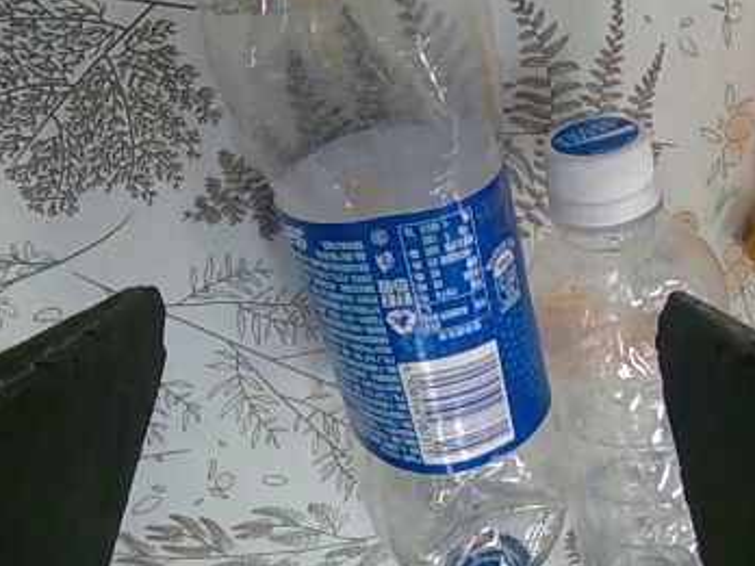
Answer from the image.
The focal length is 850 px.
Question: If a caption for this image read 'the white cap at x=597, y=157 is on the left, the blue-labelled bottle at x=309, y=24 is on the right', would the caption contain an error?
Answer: Yes

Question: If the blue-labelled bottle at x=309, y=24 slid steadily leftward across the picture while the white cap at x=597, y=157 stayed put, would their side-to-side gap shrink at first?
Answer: No

